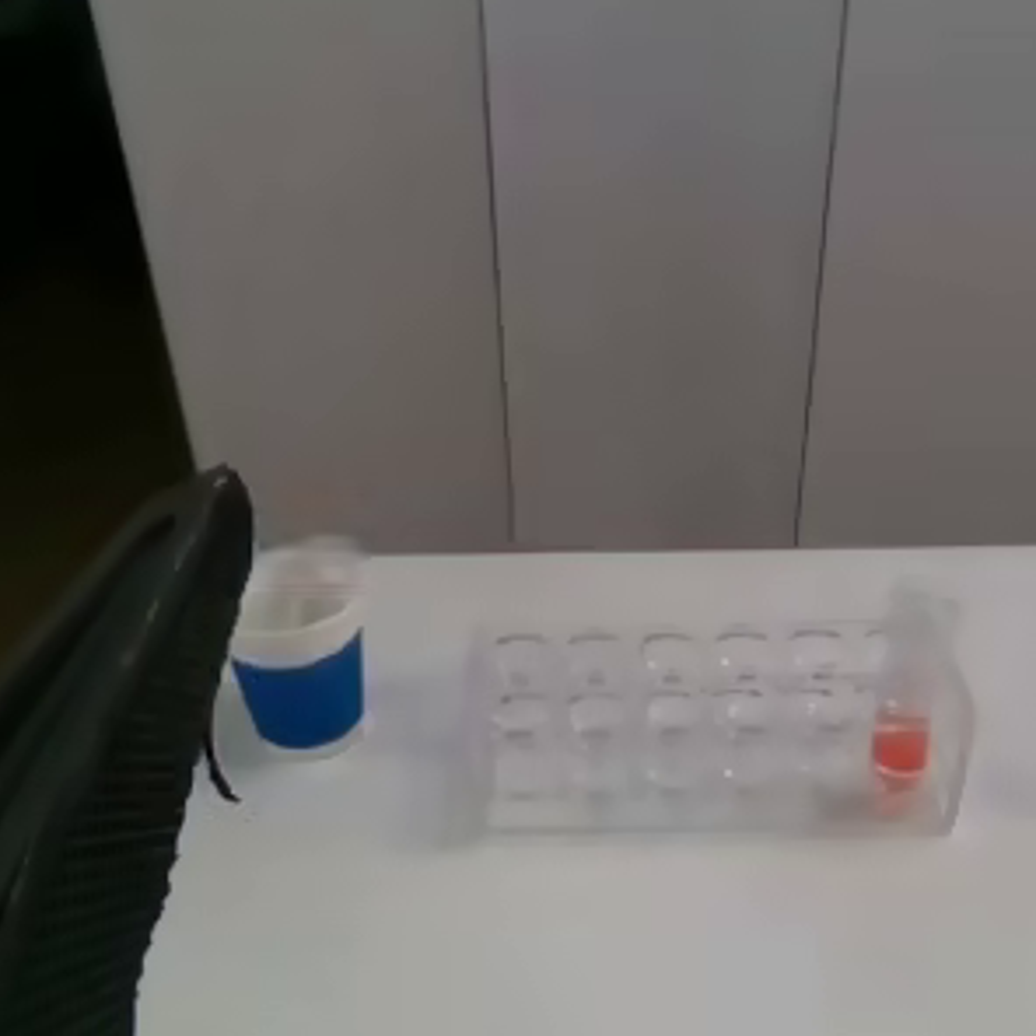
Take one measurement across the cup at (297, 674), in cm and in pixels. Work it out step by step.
Real size ≈ 10.6 cm
Edges: (297, 547), (297, 750)
Size in pixels = 750 - 547 = 203 px
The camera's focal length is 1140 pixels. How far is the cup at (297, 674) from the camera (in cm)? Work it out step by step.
Distance = focal length × real size / size in pixels = 1140 × 10.6 / 203 = 59.5 cm
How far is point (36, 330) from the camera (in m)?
3.064
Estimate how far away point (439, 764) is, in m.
0.594
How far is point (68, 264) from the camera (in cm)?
346.8
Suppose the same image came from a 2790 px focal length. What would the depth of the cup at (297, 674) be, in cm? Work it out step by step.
Distance = focal length × real size / size in pixels = 2790 × 10.6 / 203 = 145.7 cm
